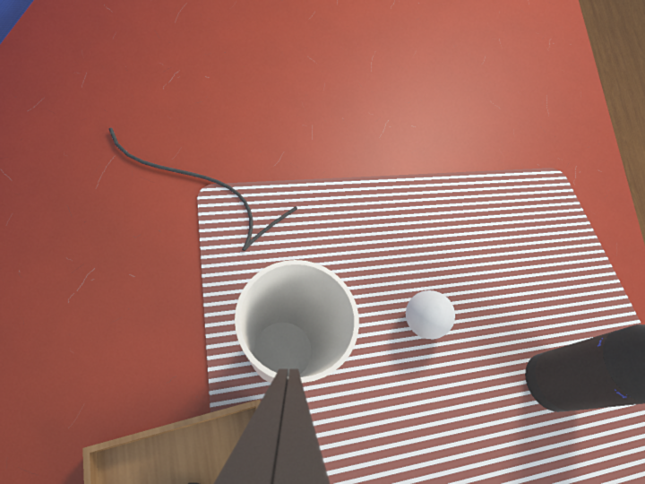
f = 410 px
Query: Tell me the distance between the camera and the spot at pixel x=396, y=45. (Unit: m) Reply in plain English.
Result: I'd say 0.560 meters.
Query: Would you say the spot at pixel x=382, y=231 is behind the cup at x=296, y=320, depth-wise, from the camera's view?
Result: yes
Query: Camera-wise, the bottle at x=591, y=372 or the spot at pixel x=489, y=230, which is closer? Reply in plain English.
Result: It's the bottle at x=591, y=372.
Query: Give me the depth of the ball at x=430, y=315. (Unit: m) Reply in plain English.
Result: I'd say 0.343 meters.
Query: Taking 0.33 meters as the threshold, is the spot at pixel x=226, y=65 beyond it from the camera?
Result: yes
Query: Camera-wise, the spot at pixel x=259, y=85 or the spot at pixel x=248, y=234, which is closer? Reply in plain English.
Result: The nearer one is the spot at pixel x=248, y=234.
